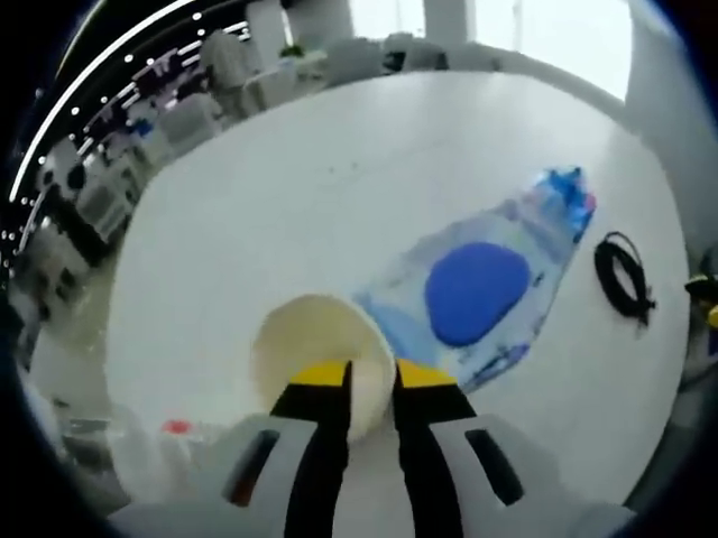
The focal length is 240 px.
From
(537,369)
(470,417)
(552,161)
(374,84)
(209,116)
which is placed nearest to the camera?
(470,417)

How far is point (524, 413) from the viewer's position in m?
0.124

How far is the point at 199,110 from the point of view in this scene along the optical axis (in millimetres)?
1217

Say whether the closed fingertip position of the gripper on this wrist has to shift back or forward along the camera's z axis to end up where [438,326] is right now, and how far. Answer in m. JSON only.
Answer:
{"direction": "forward", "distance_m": 0.039}

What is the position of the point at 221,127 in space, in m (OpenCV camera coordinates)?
(-1.261, -1.165, 1.513)

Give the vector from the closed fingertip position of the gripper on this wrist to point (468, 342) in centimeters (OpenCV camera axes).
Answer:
(7.5, 0.7, 3.2)

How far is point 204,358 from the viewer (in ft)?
0.573

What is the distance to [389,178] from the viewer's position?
295mm

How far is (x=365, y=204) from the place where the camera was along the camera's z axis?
0.269m

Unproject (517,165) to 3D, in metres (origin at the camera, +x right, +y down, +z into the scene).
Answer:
(0.235, -0.154, 0.300)

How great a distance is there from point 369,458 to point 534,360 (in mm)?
146

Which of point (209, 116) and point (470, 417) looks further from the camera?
point (209, 116)

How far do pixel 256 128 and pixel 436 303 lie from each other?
632 mm

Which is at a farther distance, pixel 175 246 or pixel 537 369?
pixel 175 246

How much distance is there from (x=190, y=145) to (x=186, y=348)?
202.0 centimetres

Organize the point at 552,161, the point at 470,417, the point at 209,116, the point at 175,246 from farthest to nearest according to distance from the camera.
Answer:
1. the point at 209,116
2. the point at 552,161
3. the point at 175,246
4. the point at 470,417

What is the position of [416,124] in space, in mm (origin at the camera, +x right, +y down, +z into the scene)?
(93, -267, 400)

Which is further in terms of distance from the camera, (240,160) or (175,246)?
(240,160)

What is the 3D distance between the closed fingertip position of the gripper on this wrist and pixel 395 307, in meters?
0.058

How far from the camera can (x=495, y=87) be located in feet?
2.134

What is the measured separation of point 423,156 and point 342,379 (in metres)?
0.325

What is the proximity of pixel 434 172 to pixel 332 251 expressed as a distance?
178 millimetres

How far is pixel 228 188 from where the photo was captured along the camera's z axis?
341mm

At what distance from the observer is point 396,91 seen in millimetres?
581

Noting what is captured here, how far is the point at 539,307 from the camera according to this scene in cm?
16.2

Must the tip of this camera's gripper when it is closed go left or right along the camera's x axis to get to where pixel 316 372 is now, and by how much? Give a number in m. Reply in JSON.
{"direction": "left", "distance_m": 0.021}

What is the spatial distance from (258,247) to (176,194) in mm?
350
